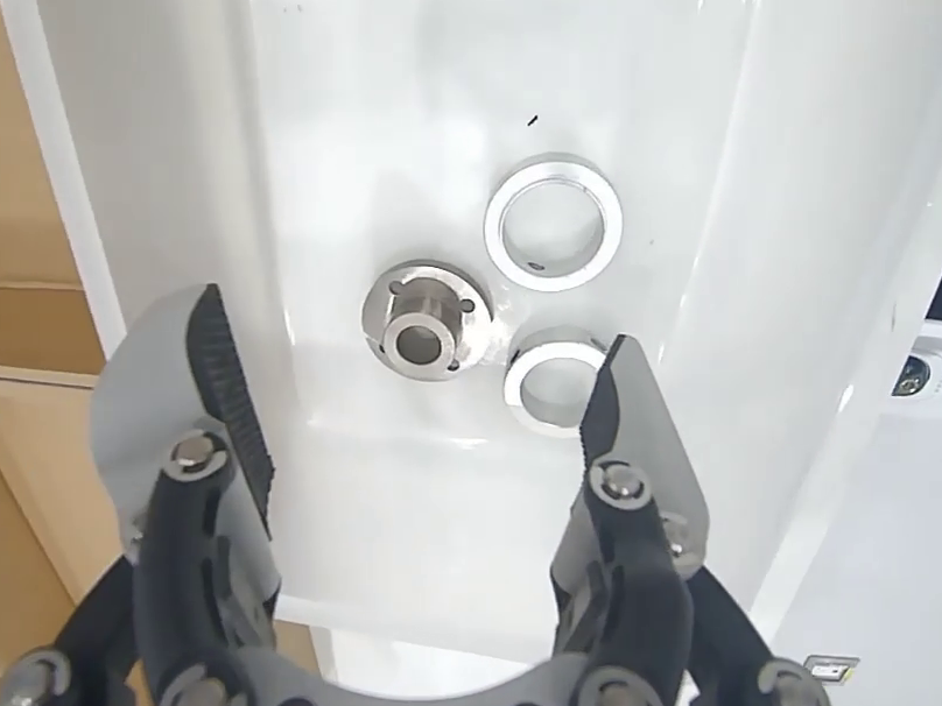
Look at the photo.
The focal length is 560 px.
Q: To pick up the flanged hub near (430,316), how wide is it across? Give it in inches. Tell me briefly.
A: The real width of the flanged hub near (430,316) is roughly 2.2 inches.
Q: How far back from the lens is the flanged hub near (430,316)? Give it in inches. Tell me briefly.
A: Measured from the camera, the flanged hub near (430,316) is 8.6 inches away.
